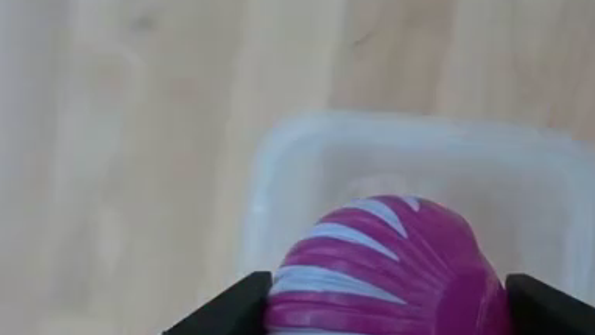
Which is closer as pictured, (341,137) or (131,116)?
(341,137)

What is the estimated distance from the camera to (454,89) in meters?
0.21

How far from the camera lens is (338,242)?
8.8 centimetres

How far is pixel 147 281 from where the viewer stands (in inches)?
10.00

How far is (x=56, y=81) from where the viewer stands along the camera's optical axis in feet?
0.90

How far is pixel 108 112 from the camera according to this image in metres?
0.27

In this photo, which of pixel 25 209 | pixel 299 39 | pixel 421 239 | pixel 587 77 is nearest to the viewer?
pixel 421 239

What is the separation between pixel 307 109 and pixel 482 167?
0.265 feet

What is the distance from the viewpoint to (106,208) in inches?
10.35

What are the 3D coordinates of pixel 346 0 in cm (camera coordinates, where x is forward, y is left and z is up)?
(22.8, -2.2, 7.3)

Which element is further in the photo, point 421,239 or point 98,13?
point 98,13

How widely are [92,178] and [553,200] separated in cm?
21.9

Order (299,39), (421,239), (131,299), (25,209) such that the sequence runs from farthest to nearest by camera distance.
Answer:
1. (25,209)
2. (131,299)
3. (299,39)
4. (421,239)

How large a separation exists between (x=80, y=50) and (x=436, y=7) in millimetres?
177

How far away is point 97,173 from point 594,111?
23.2 centimetres

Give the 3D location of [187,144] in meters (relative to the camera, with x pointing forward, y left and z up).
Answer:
(0.250, 0.052, 0.011)

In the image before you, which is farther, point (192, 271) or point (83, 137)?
point (83, 137)

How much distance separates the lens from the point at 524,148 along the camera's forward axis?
0.20 metres

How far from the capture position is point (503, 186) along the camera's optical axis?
201 millimetres

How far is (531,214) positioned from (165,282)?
173 mm

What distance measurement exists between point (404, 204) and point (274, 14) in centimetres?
16.6

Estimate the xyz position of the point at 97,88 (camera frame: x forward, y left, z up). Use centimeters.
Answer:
(26.8, 9.9, 3.9)

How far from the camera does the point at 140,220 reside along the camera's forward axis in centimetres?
25.6
